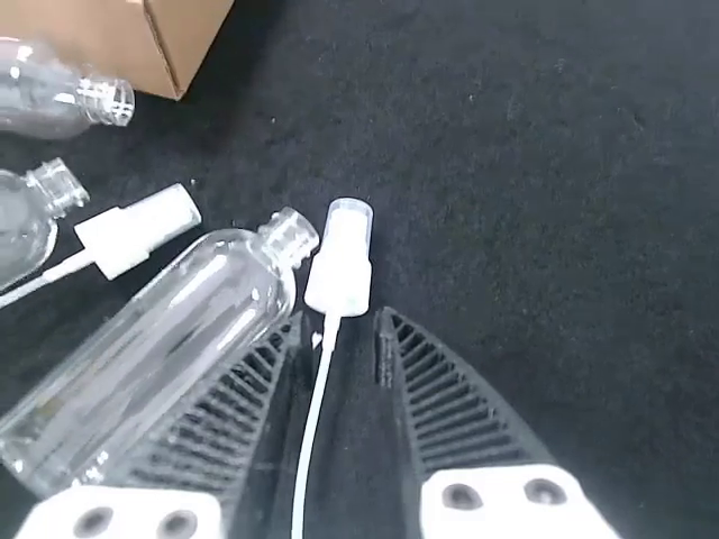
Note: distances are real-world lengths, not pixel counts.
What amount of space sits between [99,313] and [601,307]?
0.595 ft

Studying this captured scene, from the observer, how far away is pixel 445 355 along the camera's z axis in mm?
119

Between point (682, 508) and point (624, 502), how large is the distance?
20mm

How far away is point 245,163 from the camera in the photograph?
0.206 metres

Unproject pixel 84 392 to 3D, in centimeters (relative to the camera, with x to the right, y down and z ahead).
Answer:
(-7.9, 3.4, 14.1)

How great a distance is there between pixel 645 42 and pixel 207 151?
20.8 cm

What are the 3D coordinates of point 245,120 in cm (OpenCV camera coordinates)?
(-5.2, -6.3, 21.5)

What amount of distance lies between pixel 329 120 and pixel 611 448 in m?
0.164

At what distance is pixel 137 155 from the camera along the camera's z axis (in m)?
0.206

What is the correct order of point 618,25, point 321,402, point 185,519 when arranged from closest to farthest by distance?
point 185,519
point 321,402
point 618,25

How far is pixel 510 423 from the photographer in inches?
3.86

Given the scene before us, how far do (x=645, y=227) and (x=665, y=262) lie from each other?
0.016 meters

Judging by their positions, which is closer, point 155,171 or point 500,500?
point 500,500

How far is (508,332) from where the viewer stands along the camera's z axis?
0.182 m

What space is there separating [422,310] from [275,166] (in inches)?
3.30

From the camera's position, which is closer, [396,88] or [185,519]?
[185,519]

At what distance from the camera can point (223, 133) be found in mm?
212

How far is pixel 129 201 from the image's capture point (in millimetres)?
198

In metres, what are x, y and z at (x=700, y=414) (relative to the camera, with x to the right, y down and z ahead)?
(0.114, 0.050, 0.175)

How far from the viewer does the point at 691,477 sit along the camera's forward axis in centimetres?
16.6

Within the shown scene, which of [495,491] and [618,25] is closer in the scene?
[495,491]

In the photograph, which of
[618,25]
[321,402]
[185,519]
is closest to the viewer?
[185,519]

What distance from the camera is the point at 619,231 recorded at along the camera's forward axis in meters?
0.200
